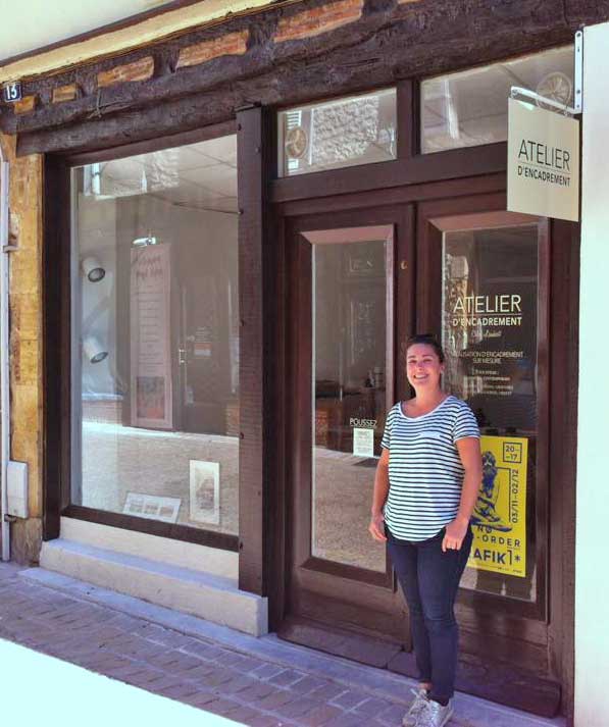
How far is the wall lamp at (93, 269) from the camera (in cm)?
625.8
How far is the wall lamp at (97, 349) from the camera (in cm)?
628.5
